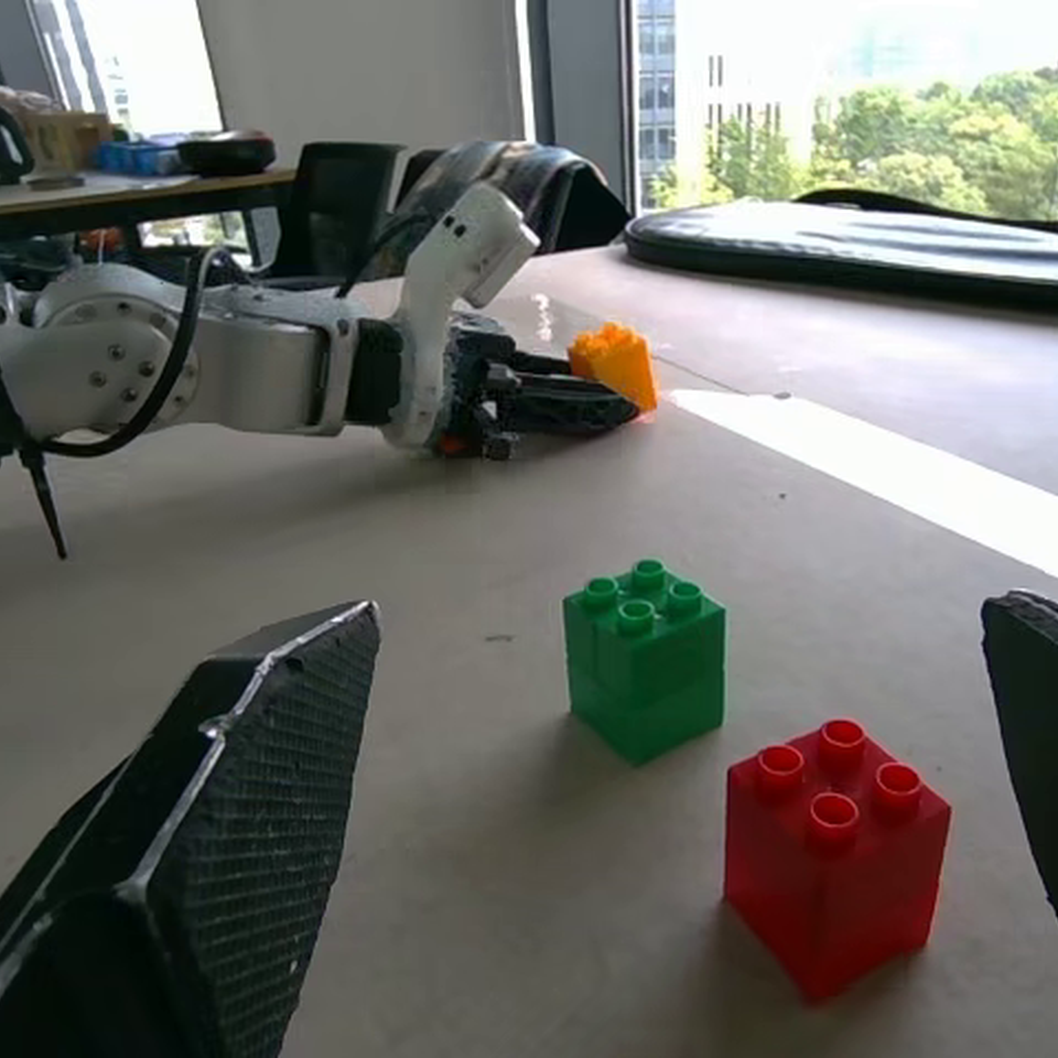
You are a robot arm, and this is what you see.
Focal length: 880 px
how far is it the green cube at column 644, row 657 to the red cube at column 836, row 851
74 millimetres
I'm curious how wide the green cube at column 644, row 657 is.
Probably around 43 millimetres.
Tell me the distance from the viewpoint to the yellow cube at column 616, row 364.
430 millimetres.
